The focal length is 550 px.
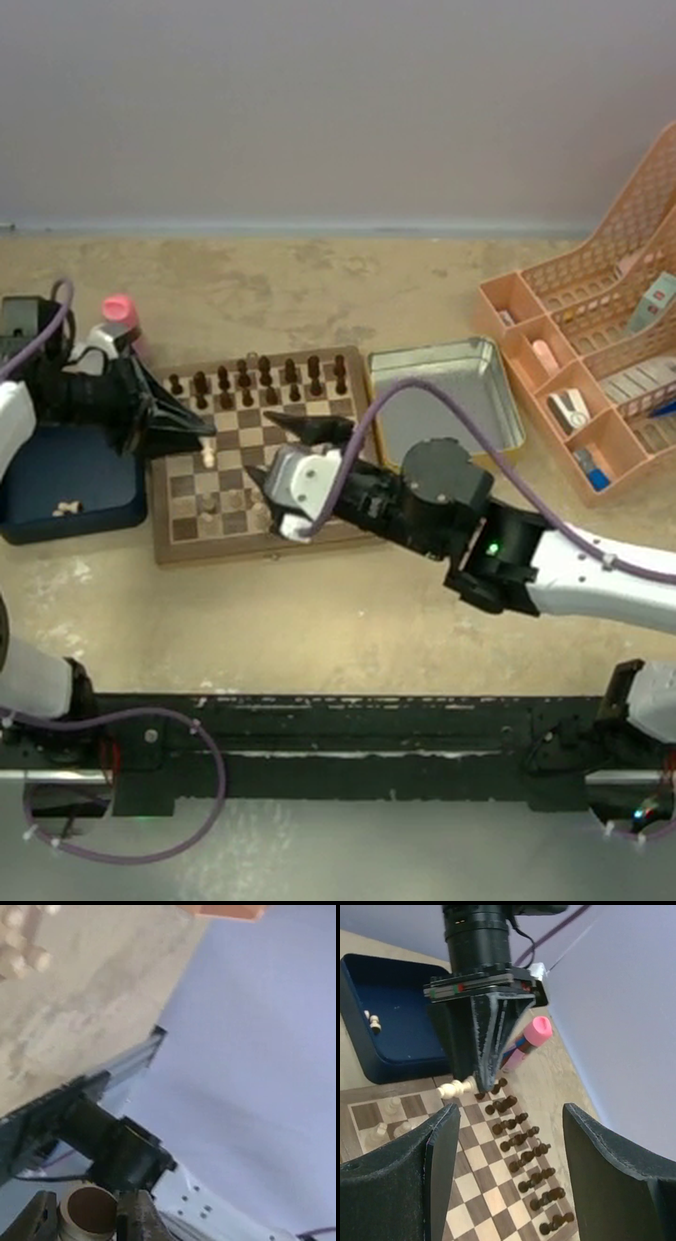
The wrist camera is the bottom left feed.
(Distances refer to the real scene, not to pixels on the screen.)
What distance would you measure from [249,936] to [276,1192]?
0.424 m

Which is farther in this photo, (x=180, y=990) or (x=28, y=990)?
(x=180, y=990)

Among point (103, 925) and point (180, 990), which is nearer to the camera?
point (103, 925)

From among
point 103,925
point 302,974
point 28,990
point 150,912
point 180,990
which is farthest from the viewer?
point 180,990

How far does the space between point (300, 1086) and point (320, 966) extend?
0.185m

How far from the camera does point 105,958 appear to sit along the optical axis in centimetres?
54.8

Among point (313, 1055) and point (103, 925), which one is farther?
point (313, 1055)

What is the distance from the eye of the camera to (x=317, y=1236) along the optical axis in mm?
939

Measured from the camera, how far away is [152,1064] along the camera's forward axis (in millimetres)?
966

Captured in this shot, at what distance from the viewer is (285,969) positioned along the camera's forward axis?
33.23 inches

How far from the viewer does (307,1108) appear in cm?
88.8

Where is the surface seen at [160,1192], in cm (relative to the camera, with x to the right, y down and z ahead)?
(-0.9, 14.1, 64.1)

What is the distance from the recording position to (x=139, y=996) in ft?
2.377

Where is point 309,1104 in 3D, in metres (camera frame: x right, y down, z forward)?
(0.221, 0.051, 0.885)

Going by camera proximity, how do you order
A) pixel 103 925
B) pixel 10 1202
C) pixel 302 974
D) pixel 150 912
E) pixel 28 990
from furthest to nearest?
pixel 302 974 → pixel 10 1202 → pixel 150 912 → pixel 103 925 → pixel 28 990

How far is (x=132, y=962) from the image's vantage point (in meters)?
0.625

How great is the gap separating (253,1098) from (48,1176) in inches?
14.07

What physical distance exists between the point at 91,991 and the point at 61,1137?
21.2 cm

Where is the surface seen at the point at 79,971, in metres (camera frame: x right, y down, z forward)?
(-0.083, -0.094, 0.512)

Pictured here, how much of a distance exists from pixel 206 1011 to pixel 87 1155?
342 mm

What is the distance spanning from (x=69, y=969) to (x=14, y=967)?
0.689ft

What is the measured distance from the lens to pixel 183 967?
83.6cm

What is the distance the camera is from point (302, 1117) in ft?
2.935
